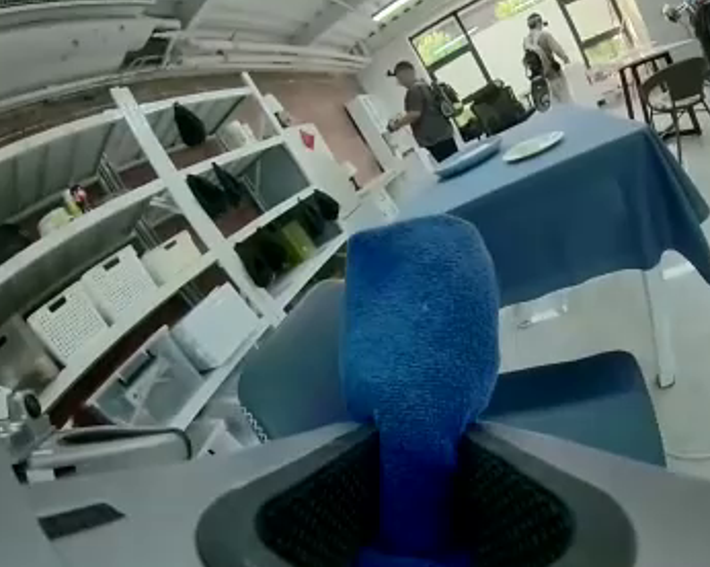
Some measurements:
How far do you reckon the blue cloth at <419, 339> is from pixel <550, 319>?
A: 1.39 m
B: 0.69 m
A

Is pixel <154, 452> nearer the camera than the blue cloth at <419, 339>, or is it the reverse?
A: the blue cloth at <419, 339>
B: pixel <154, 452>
A

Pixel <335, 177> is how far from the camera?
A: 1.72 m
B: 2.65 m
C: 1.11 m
B

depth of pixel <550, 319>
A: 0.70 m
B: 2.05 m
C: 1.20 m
C

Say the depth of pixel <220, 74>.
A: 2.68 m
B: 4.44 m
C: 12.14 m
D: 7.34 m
A

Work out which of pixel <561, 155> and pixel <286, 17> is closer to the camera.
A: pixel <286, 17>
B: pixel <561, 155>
B

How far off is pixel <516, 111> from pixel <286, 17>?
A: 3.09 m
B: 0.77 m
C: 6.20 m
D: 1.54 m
A

